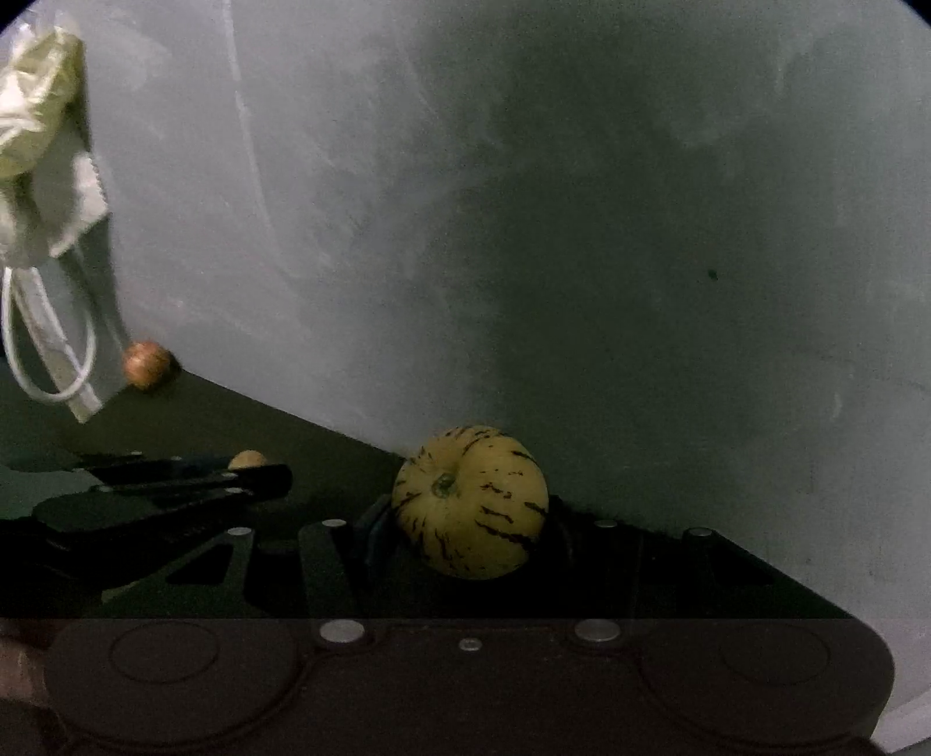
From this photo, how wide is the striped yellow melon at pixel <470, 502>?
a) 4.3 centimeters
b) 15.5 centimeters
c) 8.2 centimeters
a)
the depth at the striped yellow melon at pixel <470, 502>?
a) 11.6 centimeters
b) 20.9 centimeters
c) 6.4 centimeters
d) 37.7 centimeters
a)
